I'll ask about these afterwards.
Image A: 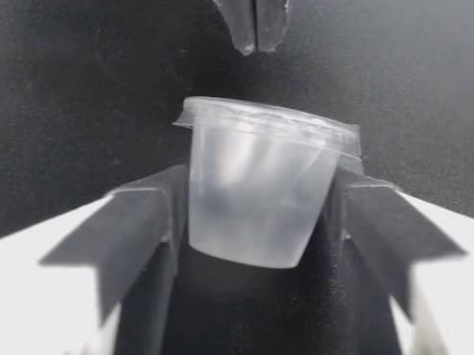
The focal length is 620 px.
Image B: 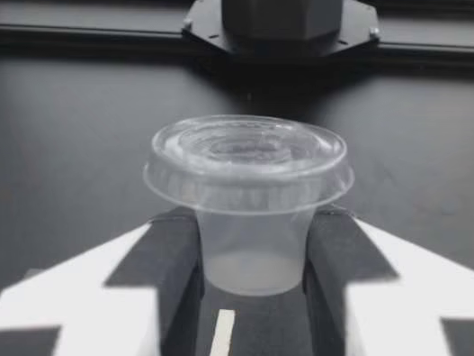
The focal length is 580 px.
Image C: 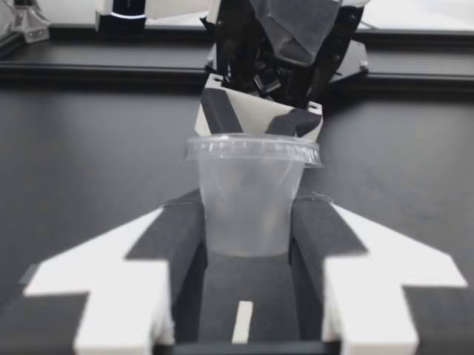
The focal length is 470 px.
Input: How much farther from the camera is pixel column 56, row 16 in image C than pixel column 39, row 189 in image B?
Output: 40.9 centimetres
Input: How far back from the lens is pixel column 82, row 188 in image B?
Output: 37.4 centimetres
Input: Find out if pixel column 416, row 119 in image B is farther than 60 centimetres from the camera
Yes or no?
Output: no
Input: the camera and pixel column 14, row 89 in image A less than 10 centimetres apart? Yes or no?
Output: no
